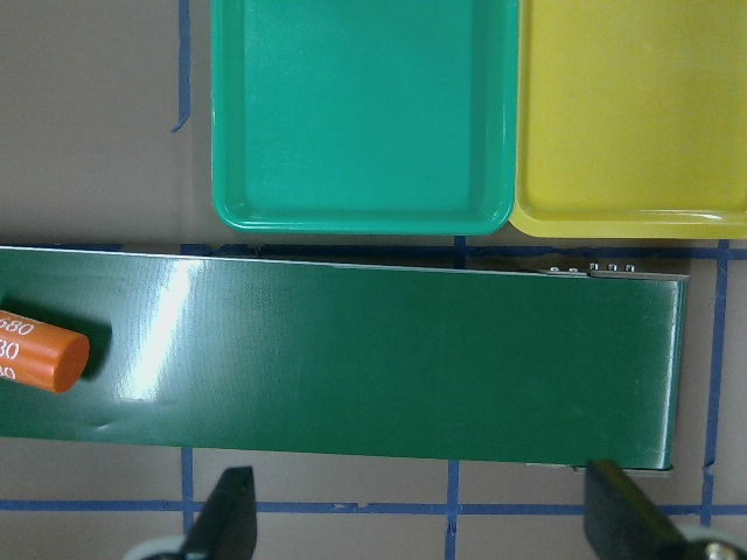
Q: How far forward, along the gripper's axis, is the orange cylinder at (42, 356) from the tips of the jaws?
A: 23.1 cm.
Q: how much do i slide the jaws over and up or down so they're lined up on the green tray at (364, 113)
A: 2.3 cm left, then 16.6 cm up.
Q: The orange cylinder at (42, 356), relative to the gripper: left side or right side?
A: Left.
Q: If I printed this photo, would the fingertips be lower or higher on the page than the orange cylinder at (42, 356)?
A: Lower.
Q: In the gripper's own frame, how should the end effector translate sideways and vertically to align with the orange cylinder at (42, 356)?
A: 25.5 cm left, then 2.4 cm down.
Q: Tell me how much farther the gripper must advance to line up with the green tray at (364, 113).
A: 32.9 cm.
